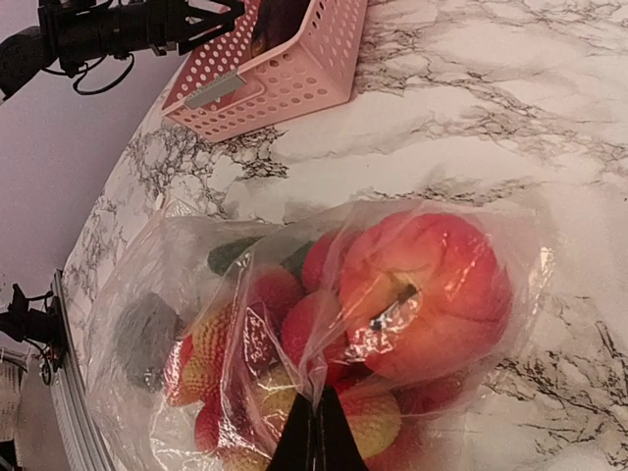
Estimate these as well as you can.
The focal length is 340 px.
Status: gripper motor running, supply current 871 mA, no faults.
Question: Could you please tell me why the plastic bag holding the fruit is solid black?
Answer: The plastic bag isn't black; it is clear, so the fruit can be seen through it.

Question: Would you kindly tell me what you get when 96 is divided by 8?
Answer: 12

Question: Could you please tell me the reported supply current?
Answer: The reported supply current is 871 mA.

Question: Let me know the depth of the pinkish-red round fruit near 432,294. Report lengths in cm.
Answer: 12.2 cm

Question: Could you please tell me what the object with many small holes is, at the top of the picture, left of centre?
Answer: A pink plastic basket

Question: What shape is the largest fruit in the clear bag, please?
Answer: The largest fruit is roundish.

